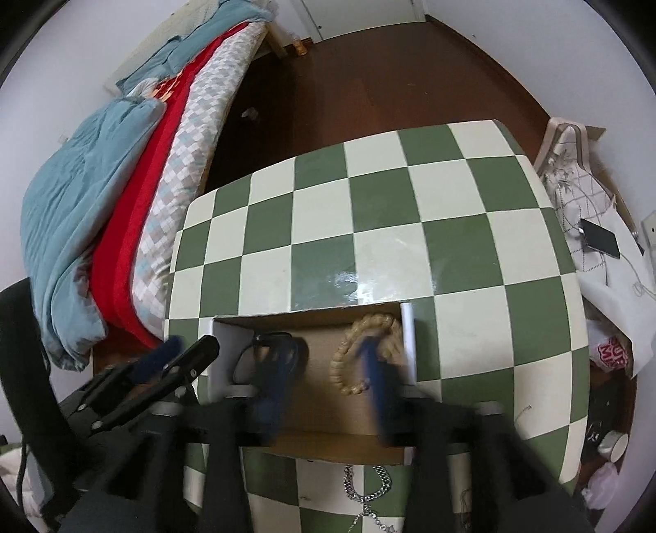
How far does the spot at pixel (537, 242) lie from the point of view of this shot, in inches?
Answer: Roughly 7.8 inches
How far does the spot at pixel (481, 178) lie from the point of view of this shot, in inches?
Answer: Roughly 9.4 inches
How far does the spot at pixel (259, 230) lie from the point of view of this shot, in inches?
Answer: Roughly 12.9 inches
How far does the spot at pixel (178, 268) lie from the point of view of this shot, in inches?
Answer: Roughly 14.7 inches
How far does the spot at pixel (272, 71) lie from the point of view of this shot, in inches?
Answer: Roughly 54.6 inches
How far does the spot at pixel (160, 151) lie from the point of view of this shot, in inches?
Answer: Roughly 19.4 inches
